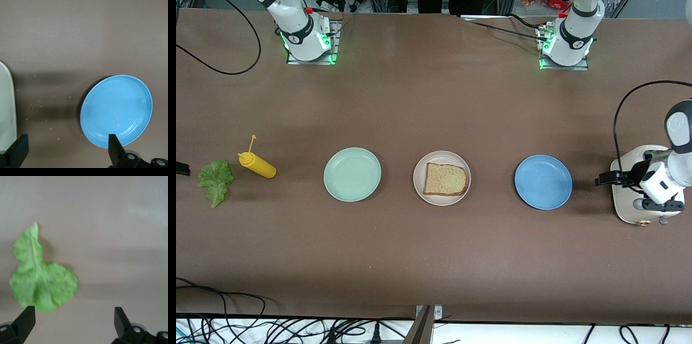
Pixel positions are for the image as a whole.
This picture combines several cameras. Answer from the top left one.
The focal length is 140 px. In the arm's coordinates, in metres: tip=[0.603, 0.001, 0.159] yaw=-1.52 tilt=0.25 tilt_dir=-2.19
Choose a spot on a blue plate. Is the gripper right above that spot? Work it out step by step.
Blue plate: at (116, 109)
Spot straight below the gripper: (58, 94)
Gap right in the picture ≈ 0.151 m
Gap up in the picture ≈ -0.052 m
Picture right, in the arm's axes = (cos(yaw), sin(yaw)) = (cos(-1.52), sin(-1.52)) = (0.051, -0.999)
Picture up, in the arm's axes = (-sin(yaw), cos(yaw)) = (0.999, 0.051)
Move = gap right × picture right + gap up × picture up = 0.151 × (0.051, -0.999) + (-0.052) × (0.999, 0.051) = (-0.044, -0.154) m
Target = tip + move = (0.603, 0.001) + (-0.044, -0.154) = (0.559, -0.153) m
Length of the move = √((-0.044)² + (-0.154)²) = 0.160 m
Lined up (within 0.02 m)? 0.160 ≥ 0.02, so no
